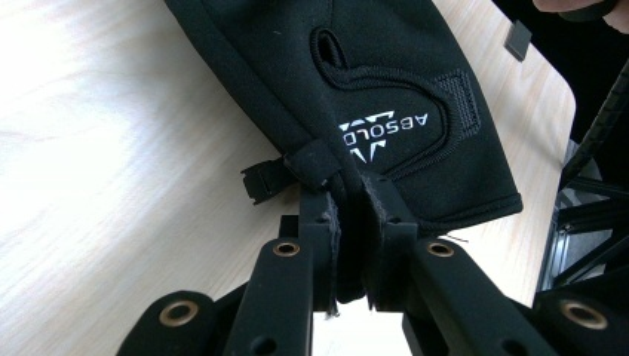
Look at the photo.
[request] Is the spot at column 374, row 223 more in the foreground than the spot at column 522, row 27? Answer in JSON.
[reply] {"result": true}
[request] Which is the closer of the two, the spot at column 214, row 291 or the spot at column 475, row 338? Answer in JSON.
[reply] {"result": "spot at column 475, row 338"}
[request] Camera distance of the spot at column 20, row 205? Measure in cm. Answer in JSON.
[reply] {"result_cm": 10.9}
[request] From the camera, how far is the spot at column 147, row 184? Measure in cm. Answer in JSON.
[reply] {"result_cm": 12.7}
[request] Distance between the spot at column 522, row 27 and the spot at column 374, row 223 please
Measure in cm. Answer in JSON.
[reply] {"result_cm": 30.7}
